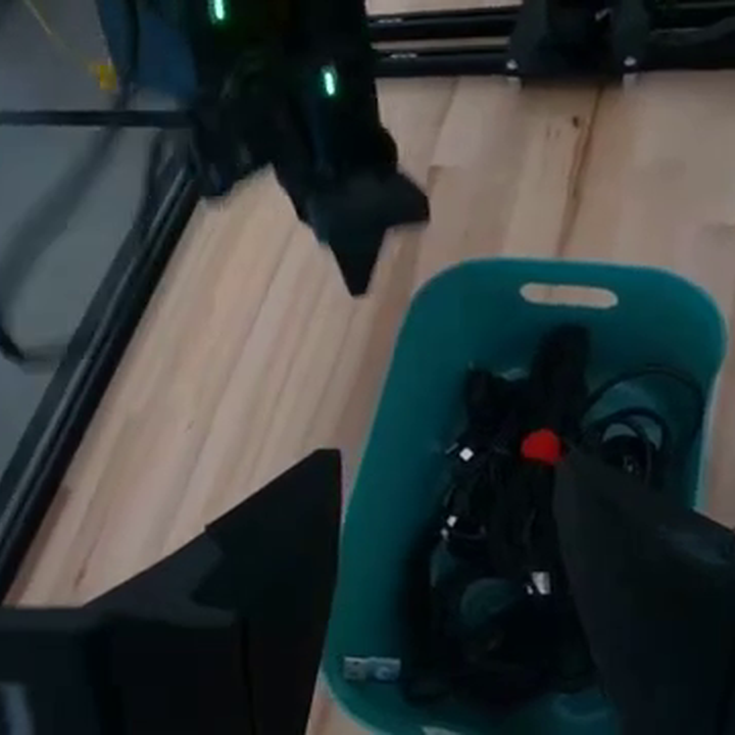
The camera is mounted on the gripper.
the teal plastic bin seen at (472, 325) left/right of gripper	right
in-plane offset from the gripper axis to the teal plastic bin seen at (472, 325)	right by 4.0cm / down by 7.1cm
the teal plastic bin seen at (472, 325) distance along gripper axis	35.1cm
